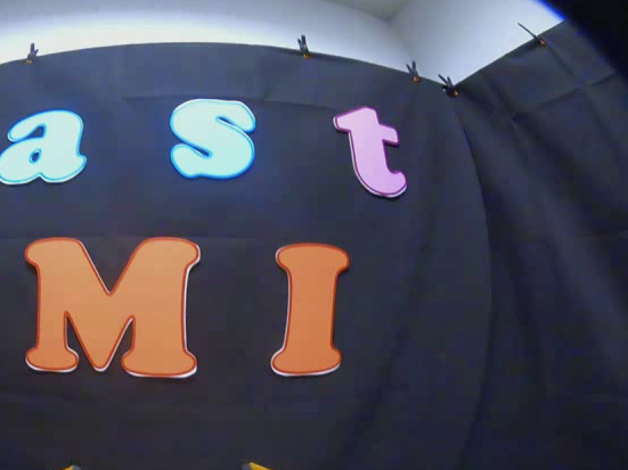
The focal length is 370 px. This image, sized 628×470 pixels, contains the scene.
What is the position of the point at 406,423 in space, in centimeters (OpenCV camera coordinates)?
(26.7, 48.5, 79.2)

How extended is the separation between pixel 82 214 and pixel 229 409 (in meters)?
0.552

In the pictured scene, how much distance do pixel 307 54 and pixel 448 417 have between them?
3.531 ft

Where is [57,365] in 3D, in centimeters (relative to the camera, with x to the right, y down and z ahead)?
(-49.4, 28.8, 56.1)

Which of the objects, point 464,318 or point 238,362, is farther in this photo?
point 464,318

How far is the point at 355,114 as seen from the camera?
2.926 feet

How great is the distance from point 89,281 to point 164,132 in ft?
1.306

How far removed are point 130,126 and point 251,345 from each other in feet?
1.936

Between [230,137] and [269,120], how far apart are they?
10.6 cm

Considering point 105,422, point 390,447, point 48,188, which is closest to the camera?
point 105,422

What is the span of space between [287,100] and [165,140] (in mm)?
307

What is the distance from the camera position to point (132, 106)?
729mm

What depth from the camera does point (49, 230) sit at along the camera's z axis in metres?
0.612

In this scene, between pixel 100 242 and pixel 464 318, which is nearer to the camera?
pixel 100 242

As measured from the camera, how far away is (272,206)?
2.523 ft

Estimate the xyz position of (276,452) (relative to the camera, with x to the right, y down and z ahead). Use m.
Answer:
(-0.045, 0.529, 0.683)

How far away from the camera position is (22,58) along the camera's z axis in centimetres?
67.2

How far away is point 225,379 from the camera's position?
673 millimetres

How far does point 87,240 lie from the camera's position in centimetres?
63.2

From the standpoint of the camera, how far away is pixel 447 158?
943 mm

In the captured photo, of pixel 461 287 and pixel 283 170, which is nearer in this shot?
pixel 283 170

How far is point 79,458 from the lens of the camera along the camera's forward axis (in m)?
0.530

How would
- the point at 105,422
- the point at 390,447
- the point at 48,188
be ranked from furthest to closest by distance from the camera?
1. the point at 390,447
2. the point at 48,188
3. the point at 105,422
